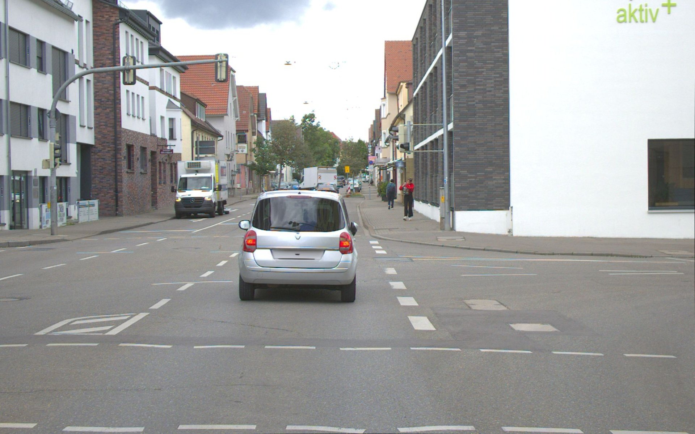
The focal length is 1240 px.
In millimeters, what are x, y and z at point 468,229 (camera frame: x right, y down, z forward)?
(3892, 537, 39251)

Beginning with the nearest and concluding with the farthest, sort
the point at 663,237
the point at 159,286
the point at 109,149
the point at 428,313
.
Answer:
the point at 428,313, the point at 159,286, the point at 663,237, the point at 109,149

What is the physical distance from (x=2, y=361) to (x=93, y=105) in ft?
160

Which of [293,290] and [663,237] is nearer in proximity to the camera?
[293,290]

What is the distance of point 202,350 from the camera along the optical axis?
12.3m

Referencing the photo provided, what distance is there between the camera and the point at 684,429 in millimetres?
8428

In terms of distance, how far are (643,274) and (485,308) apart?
25.4 feet

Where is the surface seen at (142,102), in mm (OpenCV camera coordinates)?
(-10518, -5667, 64198)

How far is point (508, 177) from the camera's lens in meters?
39.4

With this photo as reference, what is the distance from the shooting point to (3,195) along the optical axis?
43.6 metres

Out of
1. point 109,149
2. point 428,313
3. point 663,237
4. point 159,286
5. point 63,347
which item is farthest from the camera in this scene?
point 109,149

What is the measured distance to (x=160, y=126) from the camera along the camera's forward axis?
70.0 metres

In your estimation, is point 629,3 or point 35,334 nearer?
point 35,334

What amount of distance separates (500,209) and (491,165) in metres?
1.40

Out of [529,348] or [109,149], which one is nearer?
[529,348]

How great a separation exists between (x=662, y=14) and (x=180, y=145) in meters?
43.9

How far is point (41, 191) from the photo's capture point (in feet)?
161

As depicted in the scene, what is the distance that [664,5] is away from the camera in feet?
128

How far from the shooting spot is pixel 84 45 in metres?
56.5

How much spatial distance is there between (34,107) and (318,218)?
111 feet

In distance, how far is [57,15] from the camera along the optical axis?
51525 millimetres

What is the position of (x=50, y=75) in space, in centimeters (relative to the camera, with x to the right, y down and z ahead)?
(-1192, -550, 5015)

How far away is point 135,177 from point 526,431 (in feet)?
179
